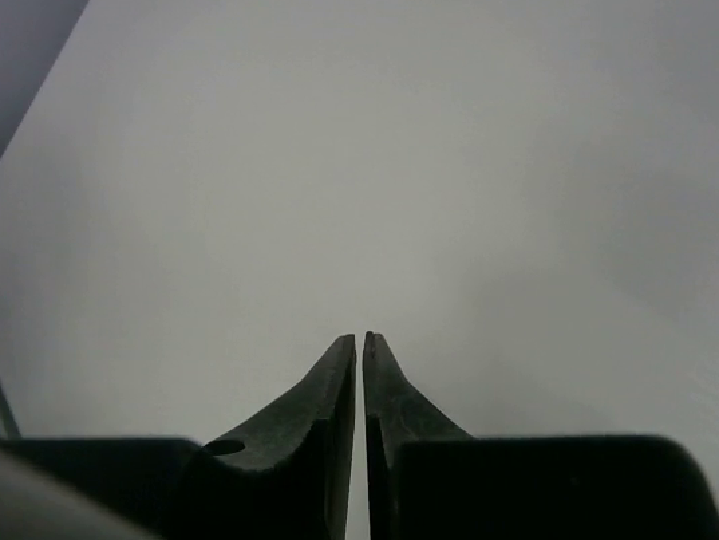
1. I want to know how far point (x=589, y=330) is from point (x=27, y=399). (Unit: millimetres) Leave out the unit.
362
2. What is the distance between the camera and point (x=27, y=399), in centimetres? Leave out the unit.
36
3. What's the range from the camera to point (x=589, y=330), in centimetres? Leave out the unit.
18
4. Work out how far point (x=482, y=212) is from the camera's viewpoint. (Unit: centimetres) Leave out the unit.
21
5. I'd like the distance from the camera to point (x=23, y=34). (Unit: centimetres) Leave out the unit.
50
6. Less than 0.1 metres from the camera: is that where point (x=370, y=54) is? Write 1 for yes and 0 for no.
0
